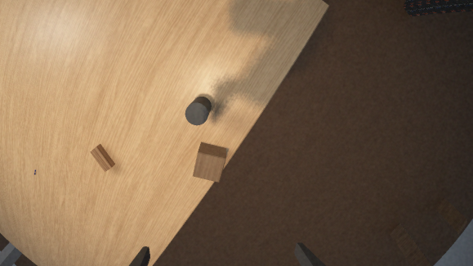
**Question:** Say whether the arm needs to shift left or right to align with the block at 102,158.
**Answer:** left

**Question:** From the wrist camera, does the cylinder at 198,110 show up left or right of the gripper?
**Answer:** left

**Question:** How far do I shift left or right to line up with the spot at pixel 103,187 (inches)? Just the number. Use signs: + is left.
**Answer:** 8.9

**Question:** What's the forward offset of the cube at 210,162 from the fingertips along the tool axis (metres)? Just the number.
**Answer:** 0.203

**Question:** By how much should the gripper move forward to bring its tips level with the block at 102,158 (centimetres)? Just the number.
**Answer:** 25.3

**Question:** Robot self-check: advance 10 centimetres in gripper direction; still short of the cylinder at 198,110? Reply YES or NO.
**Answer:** YES.

